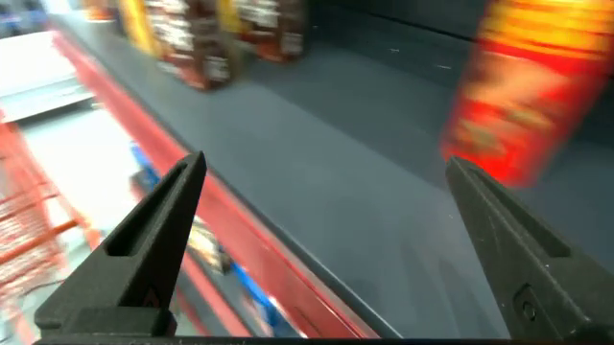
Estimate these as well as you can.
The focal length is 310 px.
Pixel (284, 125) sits 34.3 cm from the camera.
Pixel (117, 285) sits 6.7 cm from the camera.
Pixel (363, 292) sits 21.1 cm from the camera.
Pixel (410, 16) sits 40.0 cm from the camera.
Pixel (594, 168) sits 30.4 cm from the camera.
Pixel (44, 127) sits 154.8 cm from the camera.
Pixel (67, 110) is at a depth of 164.0 cm.
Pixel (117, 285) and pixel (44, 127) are 197.4 cm apart.
